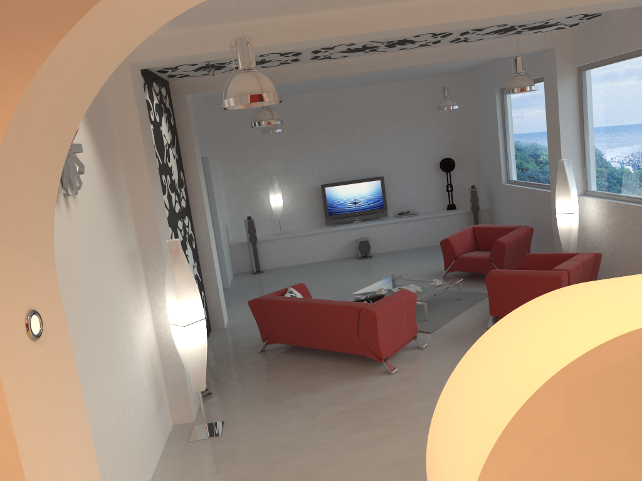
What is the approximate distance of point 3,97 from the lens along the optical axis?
1.49 m

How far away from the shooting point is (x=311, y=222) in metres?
12.2

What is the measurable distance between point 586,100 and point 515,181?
9.38ft

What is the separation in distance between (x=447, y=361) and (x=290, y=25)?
12.1 ft

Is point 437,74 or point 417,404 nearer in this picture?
point 417,404

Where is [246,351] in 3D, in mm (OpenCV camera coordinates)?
(-940, 1388, 6973)

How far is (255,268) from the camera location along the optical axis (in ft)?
37.1

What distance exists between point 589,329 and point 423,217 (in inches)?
392

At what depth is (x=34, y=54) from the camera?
1475 mm

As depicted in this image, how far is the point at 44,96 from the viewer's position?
5.30 ft

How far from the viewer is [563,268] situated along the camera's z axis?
240 inches

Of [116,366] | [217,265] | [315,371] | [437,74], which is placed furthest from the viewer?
[437,74]

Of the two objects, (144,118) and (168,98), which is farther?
(168,98)

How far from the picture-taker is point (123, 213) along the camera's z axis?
15.2ft

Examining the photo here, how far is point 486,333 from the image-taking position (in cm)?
220

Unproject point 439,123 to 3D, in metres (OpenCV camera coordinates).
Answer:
(2.55, -2.54, 12.02)

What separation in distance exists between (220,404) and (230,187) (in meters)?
7.03

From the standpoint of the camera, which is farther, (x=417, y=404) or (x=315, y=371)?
(x=315, y=371)

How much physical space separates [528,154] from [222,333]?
6082 mm

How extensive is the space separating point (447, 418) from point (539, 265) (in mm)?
5413

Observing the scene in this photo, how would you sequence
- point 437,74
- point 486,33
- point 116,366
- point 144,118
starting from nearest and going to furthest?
point 116,366 → point 144,118 → point 486,33 → point 437,74

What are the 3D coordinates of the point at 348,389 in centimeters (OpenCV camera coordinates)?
(28, 148, 550)

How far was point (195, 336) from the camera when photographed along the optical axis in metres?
4.80
